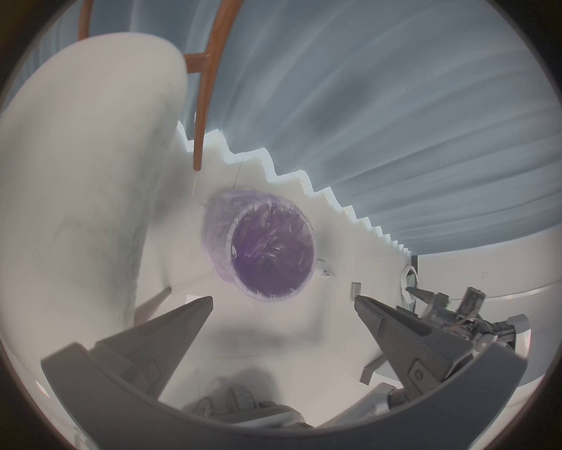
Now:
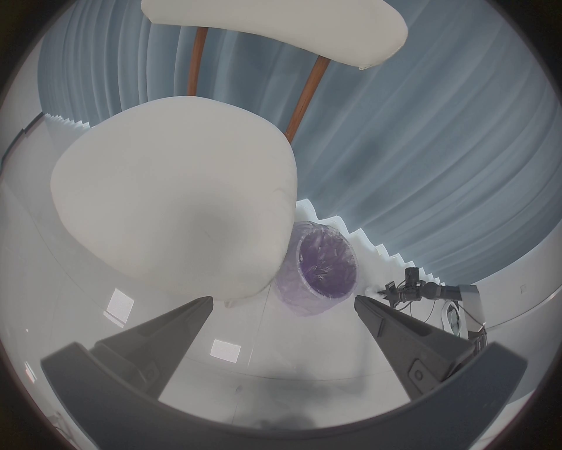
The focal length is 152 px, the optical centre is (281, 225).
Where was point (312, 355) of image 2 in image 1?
[268, 330]
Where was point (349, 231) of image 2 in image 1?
[315, 190]
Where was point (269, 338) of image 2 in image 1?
[220, 320]
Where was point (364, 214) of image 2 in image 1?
[335, 172]
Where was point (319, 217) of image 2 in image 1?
[277, 172]
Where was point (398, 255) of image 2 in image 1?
[366, 218]
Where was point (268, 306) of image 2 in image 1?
[214, 285]
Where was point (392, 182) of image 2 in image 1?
[377, 140]
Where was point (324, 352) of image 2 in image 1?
[280, 324]
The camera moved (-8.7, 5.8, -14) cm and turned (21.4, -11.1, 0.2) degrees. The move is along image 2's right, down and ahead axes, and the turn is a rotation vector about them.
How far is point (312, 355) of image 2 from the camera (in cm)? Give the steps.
Match in image 1: (268, 330)
Lens distortion: too large to triangulate
Estimated depth ≈ 47.4 cm
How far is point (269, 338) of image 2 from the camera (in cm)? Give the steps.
Match in image 1: (220, 320)
Lens distortion: too large to triangulate
Estimated depth ≈ 46.2 cm
